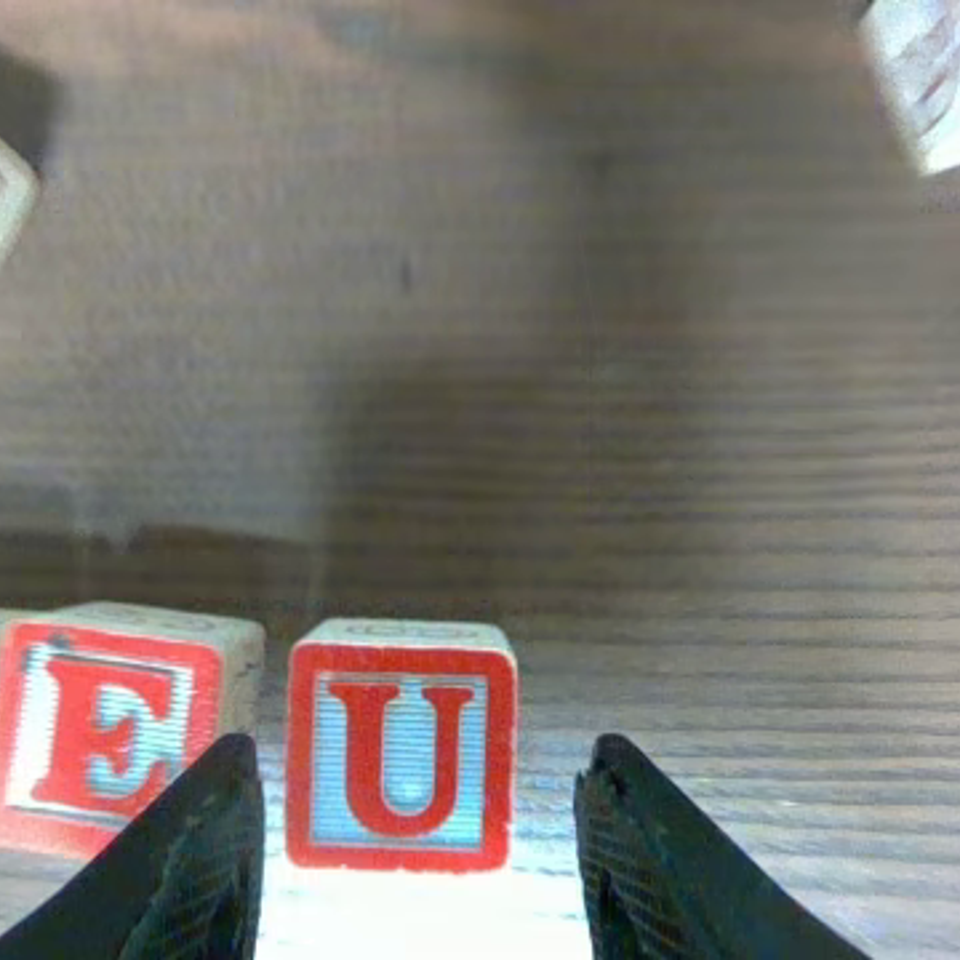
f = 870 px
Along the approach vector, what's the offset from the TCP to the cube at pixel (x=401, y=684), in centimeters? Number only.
1.9

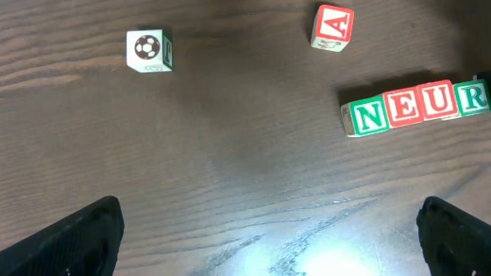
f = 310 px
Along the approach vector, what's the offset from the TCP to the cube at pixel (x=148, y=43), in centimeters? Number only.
18.0

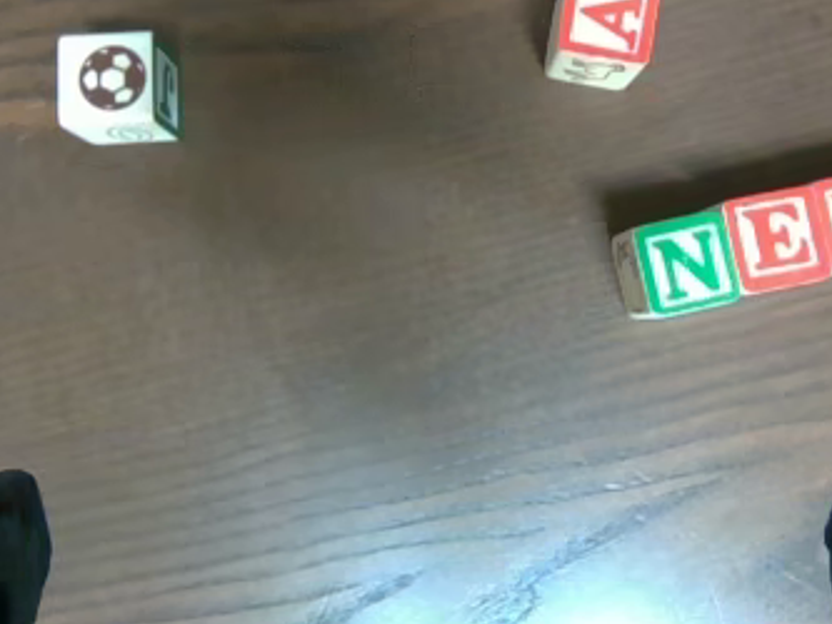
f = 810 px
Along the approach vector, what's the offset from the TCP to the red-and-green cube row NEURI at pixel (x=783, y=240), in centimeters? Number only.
15.9

